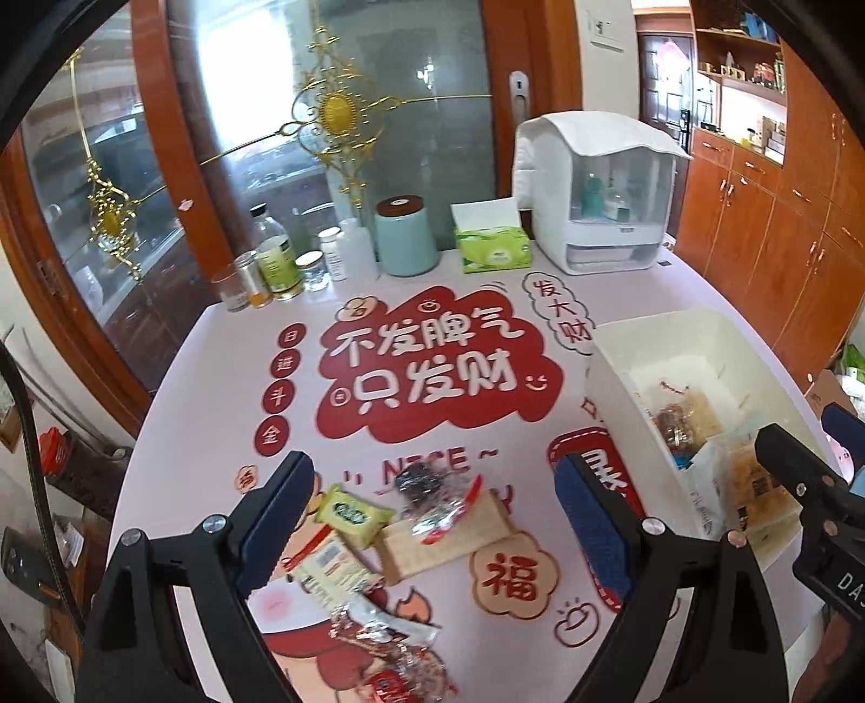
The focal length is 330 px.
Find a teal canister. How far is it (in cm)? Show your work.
Location: (406, 238)
Edges: (375, 244), (431, 229)
Span in pixels = √((431 - 375)² + (244 - 229)²) = 58 px
Physical span ≈ 10.3 cm
Depth = focal length × physical span / span in pixels = 330 × 10.3 / 58 = 58.6 cm
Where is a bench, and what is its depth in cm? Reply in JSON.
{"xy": [217, 379], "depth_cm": 47.5}
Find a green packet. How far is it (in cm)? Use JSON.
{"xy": [352, 514], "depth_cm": 29.2}
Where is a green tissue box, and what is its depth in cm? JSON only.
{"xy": [492, 249], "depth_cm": 55.4}
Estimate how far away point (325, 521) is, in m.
0.290
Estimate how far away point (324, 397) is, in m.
0.423
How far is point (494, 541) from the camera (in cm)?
26.6
